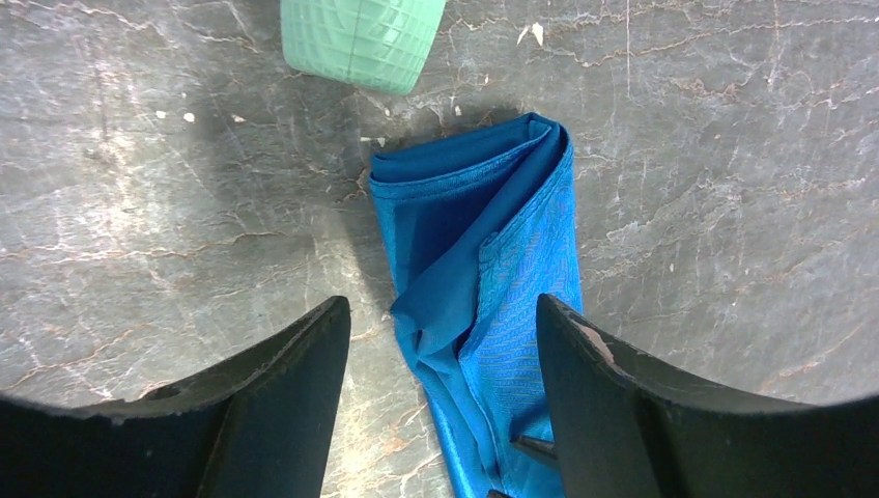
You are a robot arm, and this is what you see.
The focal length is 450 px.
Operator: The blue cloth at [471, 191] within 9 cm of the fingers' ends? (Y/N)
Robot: Y.
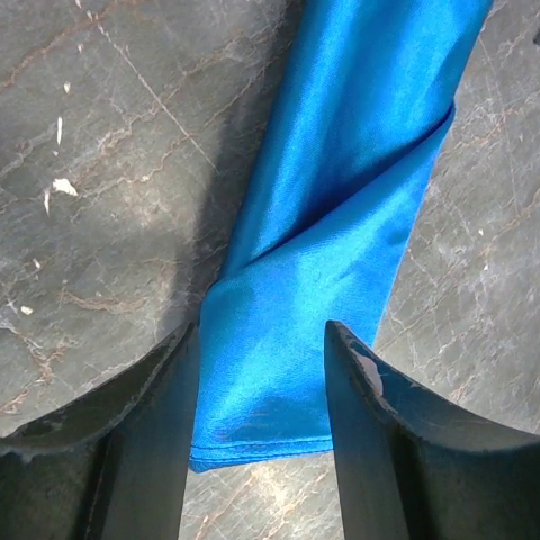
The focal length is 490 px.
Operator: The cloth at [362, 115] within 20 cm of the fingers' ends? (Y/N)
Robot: Y.
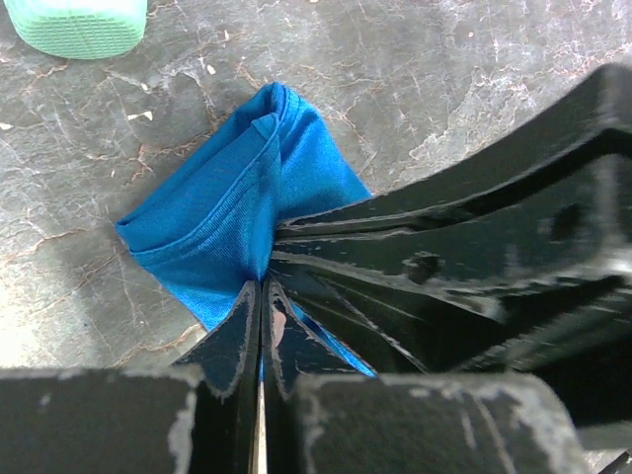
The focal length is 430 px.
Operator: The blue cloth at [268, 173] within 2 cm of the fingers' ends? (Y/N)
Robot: N.
